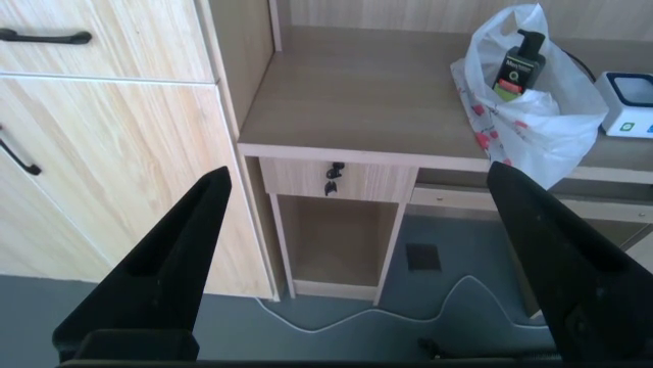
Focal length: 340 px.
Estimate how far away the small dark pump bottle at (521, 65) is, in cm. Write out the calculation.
Real size ≈ 6.4 cm
Edge pixels: (505, 57), (538, 74)
Apparent size = sqrt((538 - 505)^2 + (74 - 57)^2) = 37 px
Distance = focal length * real size / apparent size = 340 * 6.4 / 37 = 58.8 cm
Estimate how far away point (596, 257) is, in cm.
8.4
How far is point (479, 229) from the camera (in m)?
1.239
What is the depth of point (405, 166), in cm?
59.3
